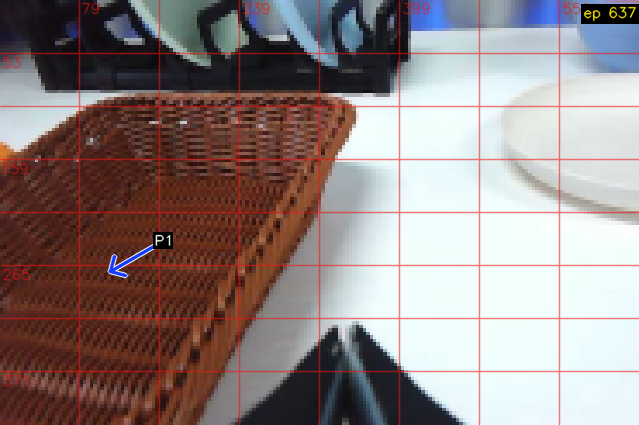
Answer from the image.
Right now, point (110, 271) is 0.238 metres from the gripper tips.
